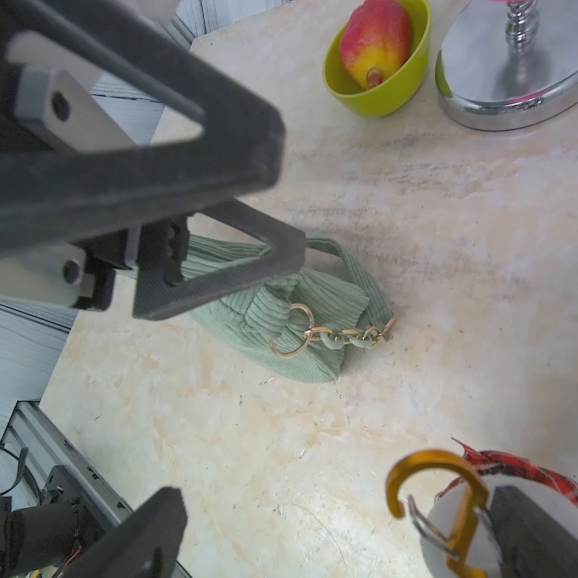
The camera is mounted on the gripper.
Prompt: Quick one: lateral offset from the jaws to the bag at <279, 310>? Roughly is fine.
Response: 4cm to the left.

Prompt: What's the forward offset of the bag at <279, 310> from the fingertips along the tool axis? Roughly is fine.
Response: 11cm.

